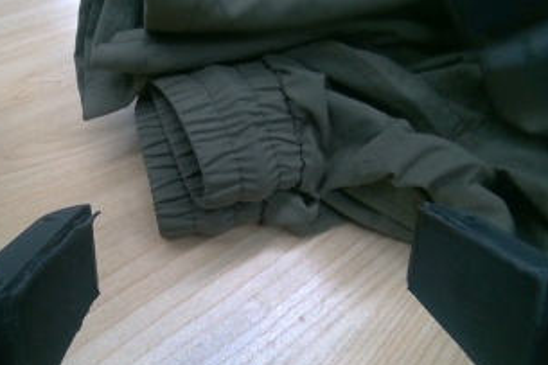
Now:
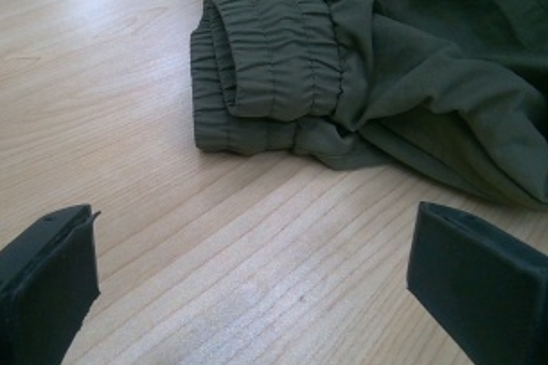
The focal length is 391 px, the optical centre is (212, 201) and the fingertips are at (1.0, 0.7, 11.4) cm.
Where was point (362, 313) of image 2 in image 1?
[357, 334]
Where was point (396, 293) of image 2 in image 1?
[389, 317]
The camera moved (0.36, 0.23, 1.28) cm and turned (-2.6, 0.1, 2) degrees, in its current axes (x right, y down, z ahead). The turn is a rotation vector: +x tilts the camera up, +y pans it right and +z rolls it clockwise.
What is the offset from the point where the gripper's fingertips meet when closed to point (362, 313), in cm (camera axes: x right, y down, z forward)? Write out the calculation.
In image 1: (357, 334)
Lens distortion: small
With the camera's turn undone = (357, 334) rotated by (2.6, -0.1, -2) degrees = (358, 309)
Shift in x = 358 − 362 = -4 px, too small to triangulate
Depth by eye ≈ 14.7 cm
Right of the camera = (x − centre x) × depth / focal length = (362 − 212) × 14.7 / 391 = 5.6 cm
Down from the camera = (y − centre y) × depth / focal length = (313 − 201) × 14.7 / 391 = 4.2 cm
From the fingertips = (right, down, depth) − fingertips = (5.6, 4.2, 14.7) − (1.0, 0.7, 11.4) = (4.6, 3.5, 3.3) cm
Would closing now pinch that exact spot? no
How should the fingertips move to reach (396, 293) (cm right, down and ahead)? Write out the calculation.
In image 1: (389, 317)
Lens distortion: small
With the camera's turn undone = (389, 317) rotated by (2.6, -0.1, -2) degrees = (390, 292)
Shift in x = 390 − 396 = -6 px, too small to triangulate
Depth by eye ≈ 15.1 cm
Right of the camera = (x − centre x) × depth / focal length = (396 − 212) × 15.1 / 391 = 7.1 cm
Down from the camera = (y − centre y) × depth / focal length = (293 − 201) × 15.1 / 391 = 3.6 cm
From the fingertips = (right, down, depth) − fingertips = (7.1, 3.6, 15.1) − (1.0, 0.7, 11.4) = (6.1, 2.9, 3.7) cm
Would closing now pinch that exact spot? no
